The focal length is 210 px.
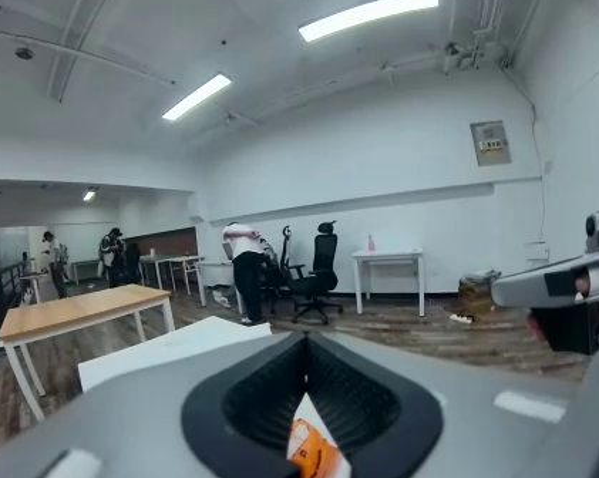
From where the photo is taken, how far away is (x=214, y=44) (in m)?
1.778

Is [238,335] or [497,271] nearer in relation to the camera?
[238,335]

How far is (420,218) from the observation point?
94.28 inches

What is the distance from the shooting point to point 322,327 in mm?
2177

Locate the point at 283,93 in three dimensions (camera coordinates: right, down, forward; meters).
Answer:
(-0.234, -2.106, 2.730)

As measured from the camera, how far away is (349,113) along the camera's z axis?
2549 mm

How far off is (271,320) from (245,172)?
2.319 metres

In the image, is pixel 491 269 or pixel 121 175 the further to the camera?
pixel 121 175

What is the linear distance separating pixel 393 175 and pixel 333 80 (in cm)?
142.1

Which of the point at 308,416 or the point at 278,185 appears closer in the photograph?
the point at 308,416

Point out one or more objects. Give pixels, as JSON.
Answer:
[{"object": "box", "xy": [313, 457]}]

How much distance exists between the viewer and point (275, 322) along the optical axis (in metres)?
2.457

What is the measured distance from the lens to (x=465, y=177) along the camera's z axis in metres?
2.059

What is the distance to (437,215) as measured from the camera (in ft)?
7.542

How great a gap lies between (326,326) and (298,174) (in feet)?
6.698

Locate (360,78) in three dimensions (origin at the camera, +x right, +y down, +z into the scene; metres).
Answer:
(0.776, -2.047, 2.294)

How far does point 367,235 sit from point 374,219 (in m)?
0.225

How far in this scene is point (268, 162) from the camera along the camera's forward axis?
3.172m
